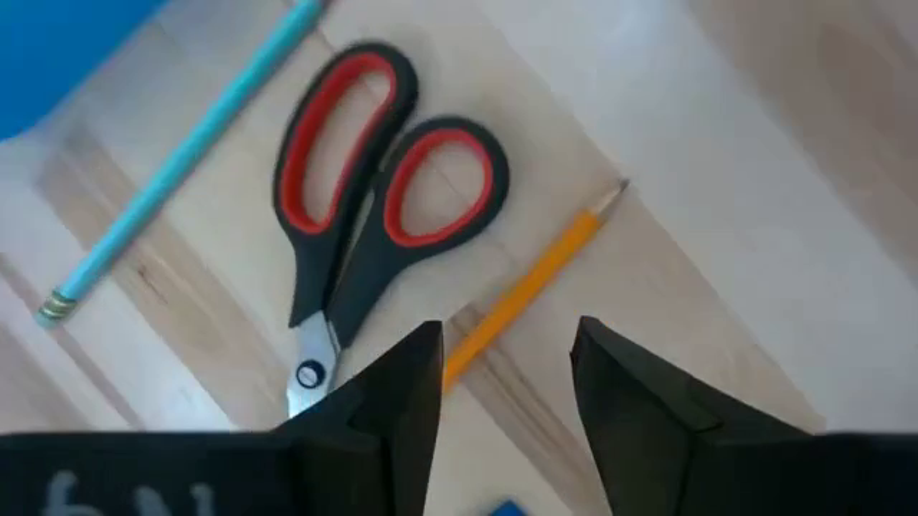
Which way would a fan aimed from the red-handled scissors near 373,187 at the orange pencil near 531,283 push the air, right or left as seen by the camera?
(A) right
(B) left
A
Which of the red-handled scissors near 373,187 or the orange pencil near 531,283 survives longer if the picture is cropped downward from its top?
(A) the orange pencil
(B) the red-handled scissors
A
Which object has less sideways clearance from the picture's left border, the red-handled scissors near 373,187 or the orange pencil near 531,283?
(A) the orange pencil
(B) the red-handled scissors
B
